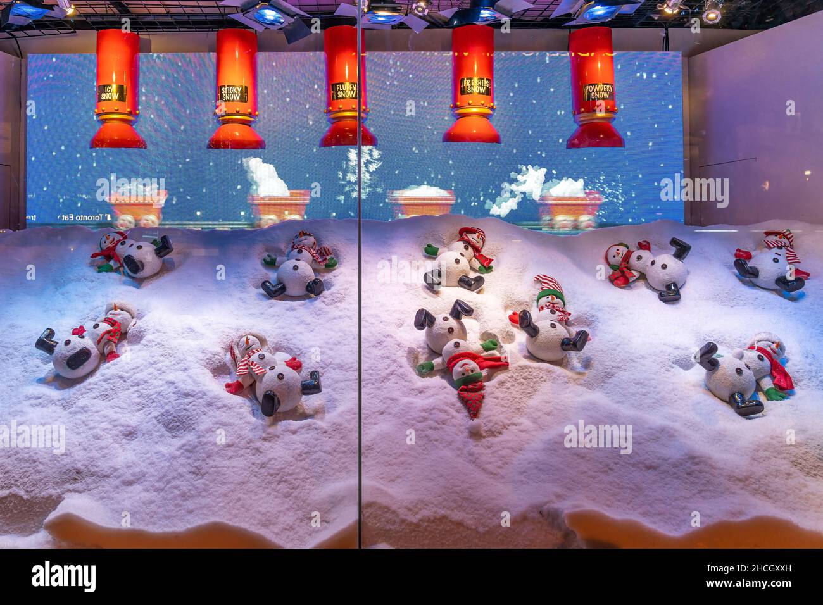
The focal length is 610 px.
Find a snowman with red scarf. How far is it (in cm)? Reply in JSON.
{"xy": [650, 268], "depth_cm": 229.0}
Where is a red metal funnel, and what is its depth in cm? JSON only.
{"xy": [592, 88], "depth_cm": 225.3}
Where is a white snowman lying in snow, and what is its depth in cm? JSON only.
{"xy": [458, 354], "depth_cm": 218.0}
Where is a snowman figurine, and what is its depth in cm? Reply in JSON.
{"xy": [550, 323], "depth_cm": 222.7}
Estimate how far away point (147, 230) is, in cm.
215.4
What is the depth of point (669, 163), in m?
2.24
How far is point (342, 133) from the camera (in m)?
2.21
